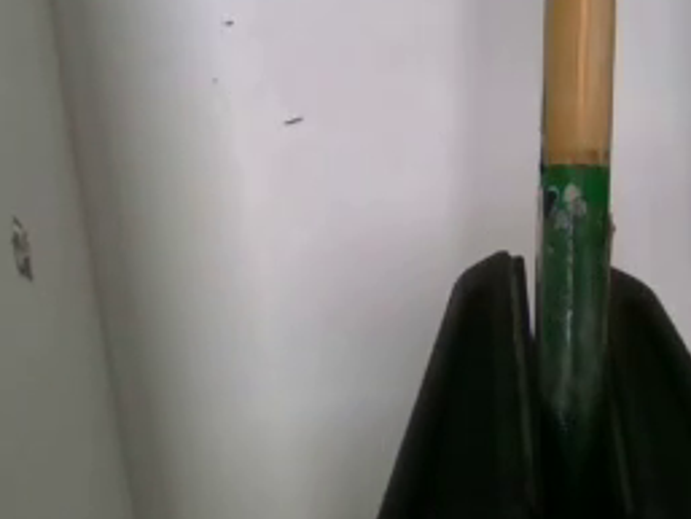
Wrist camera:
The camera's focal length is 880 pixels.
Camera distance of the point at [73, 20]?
22.6 centimeters
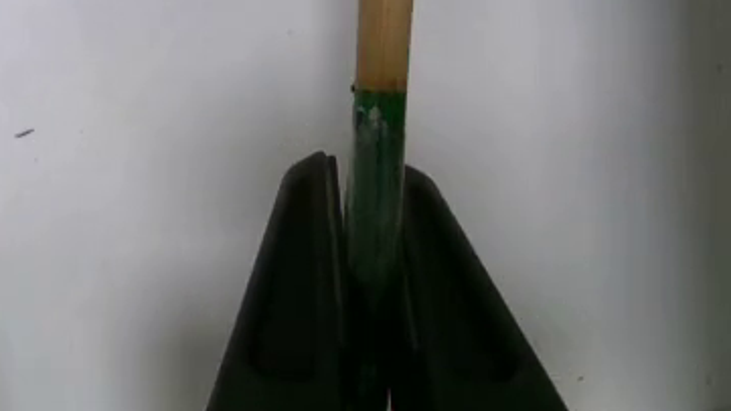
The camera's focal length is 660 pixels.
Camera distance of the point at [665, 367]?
21.3 centimeters
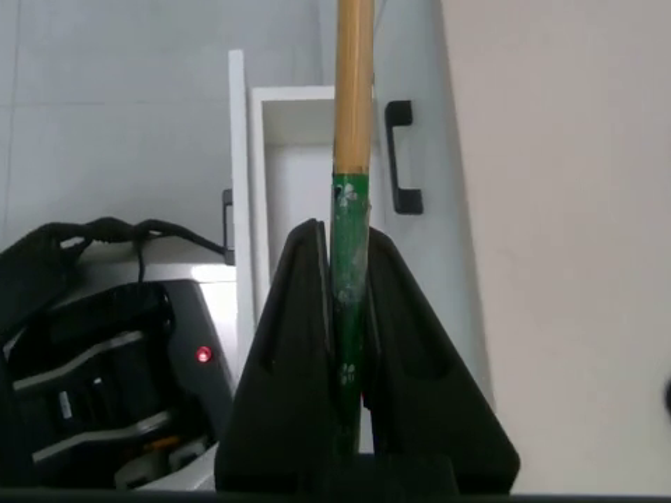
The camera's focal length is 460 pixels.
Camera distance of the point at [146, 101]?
108.7 centimeters
